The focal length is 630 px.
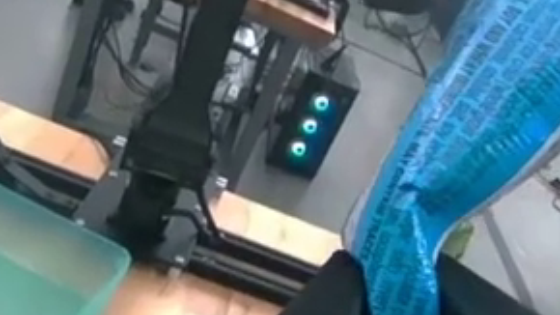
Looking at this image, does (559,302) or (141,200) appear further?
(559,302)

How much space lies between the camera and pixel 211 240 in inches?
28.47

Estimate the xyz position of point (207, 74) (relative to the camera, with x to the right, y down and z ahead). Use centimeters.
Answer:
(-6.7, -7.8, 60.7)

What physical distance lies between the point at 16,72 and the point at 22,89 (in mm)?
144

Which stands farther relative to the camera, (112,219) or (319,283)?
(112,219)

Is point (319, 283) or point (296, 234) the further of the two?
point (296, 234)

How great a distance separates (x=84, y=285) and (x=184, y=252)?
0.376 feet

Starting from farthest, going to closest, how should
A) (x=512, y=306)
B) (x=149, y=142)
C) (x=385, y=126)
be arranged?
(x=385, y=126)
(x=149, y=142)
(x=512, y=306)

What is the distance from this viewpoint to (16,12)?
3.10 m

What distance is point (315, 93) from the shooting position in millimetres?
2793

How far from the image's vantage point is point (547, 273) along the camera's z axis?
311.9cm

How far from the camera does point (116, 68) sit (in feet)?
9.35

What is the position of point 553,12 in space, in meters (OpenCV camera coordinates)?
(0.043, -0.023, 0.095)

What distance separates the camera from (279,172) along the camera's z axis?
2.95 m

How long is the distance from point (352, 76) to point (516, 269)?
49.87 inches

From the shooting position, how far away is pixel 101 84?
268.8 centimetres

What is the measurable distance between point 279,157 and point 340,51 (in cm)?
62.9

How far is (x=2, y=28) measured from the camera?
2.90 metres

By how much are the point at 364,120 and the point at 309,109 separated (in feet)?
4.14

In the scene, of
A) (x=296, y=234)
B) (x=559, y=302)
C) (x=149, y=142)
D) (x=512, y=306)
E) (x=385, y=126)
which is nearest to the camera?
(x=512, y=306)

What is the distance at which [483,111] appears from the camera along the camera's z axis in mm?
96

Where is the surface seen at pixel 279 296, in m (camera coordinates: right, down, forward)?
(0.000, 0.156, 0.695)

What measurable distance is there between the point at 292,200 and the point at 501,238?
1.25 metres
